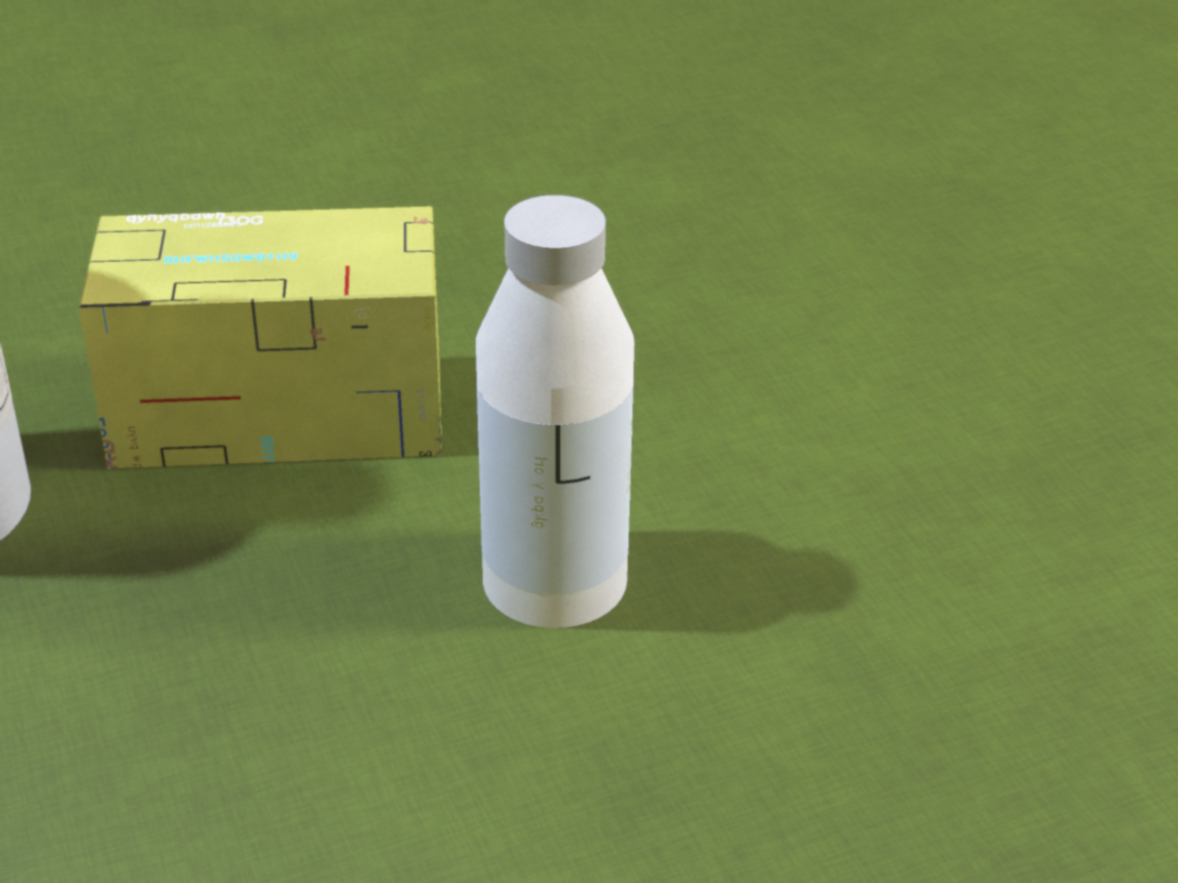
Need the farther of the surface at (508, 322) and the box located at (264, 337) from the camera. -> the box located at (264, 337)
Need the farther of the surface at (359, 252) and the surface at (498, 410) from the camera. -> the surface at (359, 252)
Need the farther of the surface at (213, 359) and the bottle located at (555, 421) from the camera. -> the surface at (213, 359)
